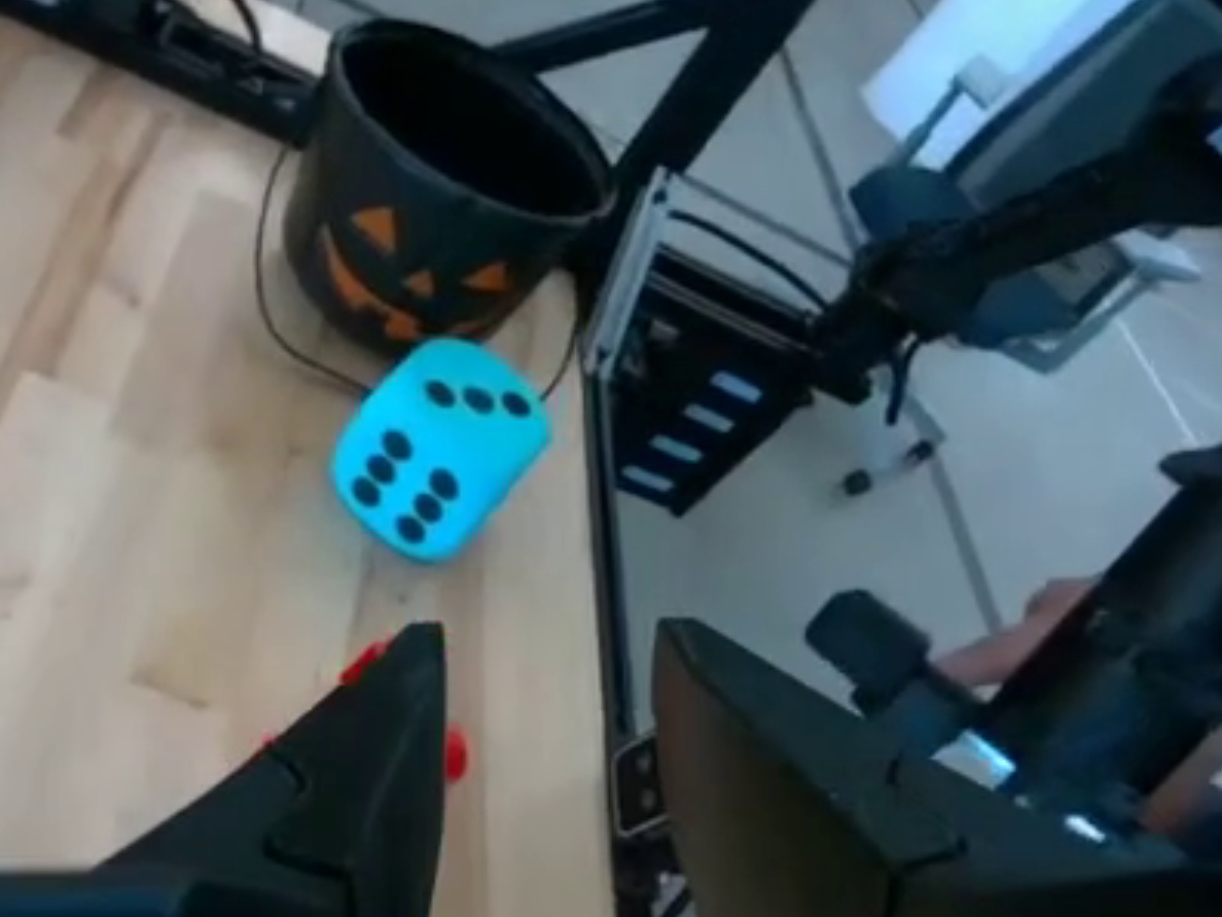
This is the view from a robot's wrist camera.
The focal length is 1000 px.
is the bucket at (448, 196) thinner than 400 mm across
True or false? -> true
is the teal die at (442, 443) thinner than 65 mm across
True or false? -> false
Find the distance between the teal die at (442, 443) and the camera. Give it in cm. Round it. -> 47 cm, roughly.
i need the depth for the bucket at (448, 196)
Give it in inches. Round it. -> The bucket at (448, 196) sits about 19 in away.
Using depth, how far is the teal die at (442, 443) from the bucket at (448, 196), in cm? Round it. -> Roughly 12 cm.
